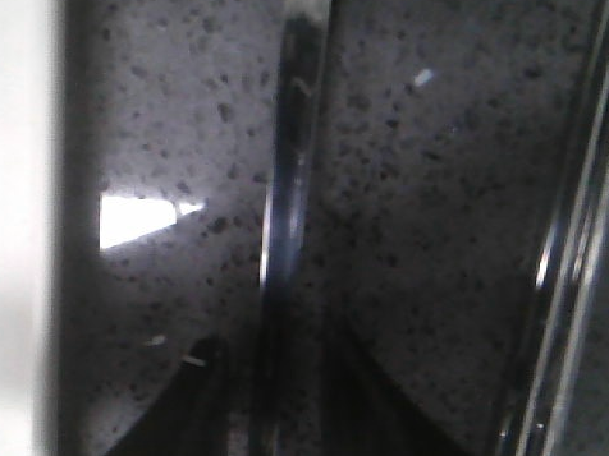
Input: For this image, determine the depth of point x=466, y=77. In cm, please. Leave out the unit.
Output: 11.7
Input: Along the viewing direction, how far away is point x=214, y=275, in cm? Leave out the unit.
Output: 12.3
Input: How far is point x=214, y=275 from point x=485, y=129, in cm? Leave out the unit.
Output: 5.8
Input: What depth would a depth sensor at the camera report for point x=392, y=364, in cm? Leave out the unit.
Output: 12.9
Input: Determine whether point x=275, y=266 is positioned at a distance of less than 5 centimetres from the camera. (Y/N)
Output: N
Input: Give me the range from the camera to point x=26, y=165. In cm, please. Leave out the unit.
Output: 11.4
